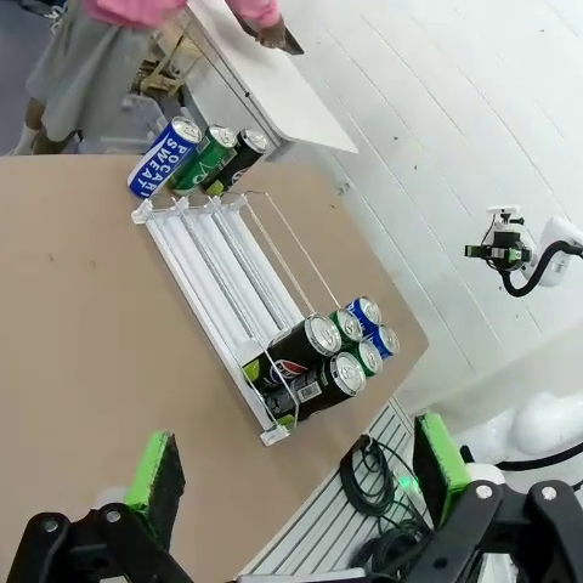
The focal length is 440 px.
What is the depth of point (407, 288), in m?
2.17
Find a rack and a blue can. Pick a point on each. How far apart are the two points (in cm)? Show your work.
Rack: pixel (233, 288), depth ≈ 67.1 cm
Blue can: pixel (381, 337), depth ≈ 65.3 cm
Gap in the image plane ≈ 23.7 cm
Depth gap = 67.1 − 65.3 = 1.8 cm
Total distance = √(gap in the image plane² + depth gap²) = √(23.7² + 1.8²) = 23.8 cm
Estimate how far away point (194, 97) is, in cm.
247.8
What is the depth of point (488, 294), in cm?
196.5
